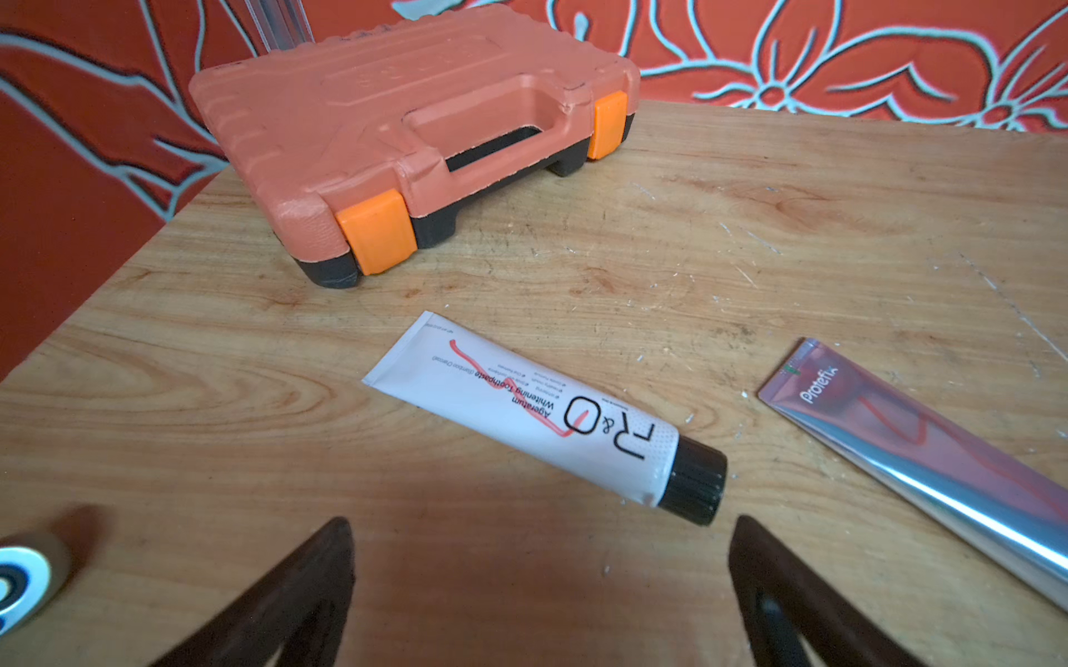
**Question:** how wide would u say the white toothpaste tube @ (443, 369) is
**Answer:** 1.4 inches

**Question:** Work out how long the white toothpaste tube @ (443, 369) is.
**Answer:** 6.2 inches

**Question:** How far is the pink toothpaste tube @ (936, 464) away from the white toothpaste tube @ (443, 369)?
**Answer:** 8.4 inches

